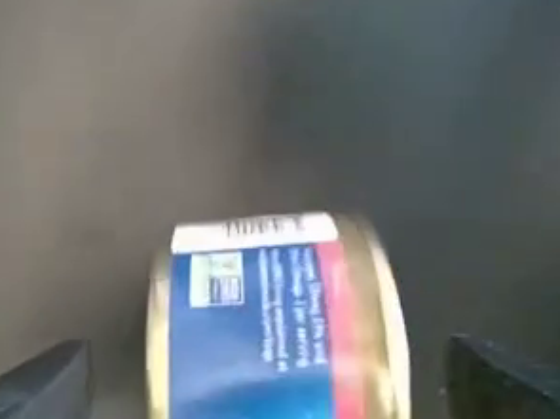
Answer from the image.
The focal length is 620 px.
Question: In this image, which is closer: pixel (348,363) or pixel (114,207)?
Answer: The nearer one is pixel (348,363).

Question: Length of the straight line joining pixel (348,363) and pixel (71,220)? [centimetres] Roughly is fine.
Answer: It comes to 11 cm.

Question: Give me the depth of pixel (342,59). [centimetres] Roughly is fine.
Answer: 21 cm from the camera.

Question: Is pixel (283,294) nearer the camera than pixel (488,2), or is it the reverse?
Answer: Pixel (283,294) is nearer the lens.

Question: I'd like the distance from the camera to pixel (361,139). [centimetres] Roughly is fine.
Answer: 20 cm or so.

Question: What is the distance between pixel (114,207) and pixel (283,294), measured point to point? [centimetres] Roughly is fine.
Answer: That's roughly 10 cm.

Question: distance from camera to pixel (71,220)? [centimetres] Roughly is fine.
Answer: Estimated at 18 cm.

